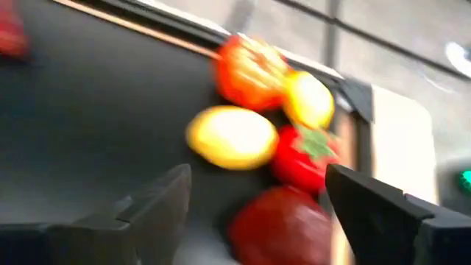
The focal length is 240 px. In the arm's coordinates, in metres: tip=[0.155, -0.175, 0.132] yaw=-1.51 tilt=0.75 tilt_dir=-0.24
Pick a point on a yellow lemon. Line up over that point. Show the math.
Yellow lemon: pixel (232, 136)
Going straight down, the gripper lands at: (211, 198)
Gap right in the image ~ 0.010 m
Gap up in the image ~ 0.053 m
Image right, in the arm's axes = (cos(yaw), sin(yaw)) = (cos(-1.51), sin(-1.51)) = (0.061, -0.998)
Image up, in the arm's axes = (-sin(yaw), cos(yaw)) = (0.998, 0.061)
Move = gap right * image right + gap up * image up = 0.010 * (0.061, -0.998) + 0.053 * (0.998, 0.061) = (0.054, -0.007) m
Target = tip + move = (0.155, -0.175) + (0.054, -0.007) = (0.209, -0.182) m
Length of the move = sqrt(0.054**2 + (-0.007)**2) = 0.054 m
Lined up already (within 0.02 m)? 0.054 >= 0.02, so no
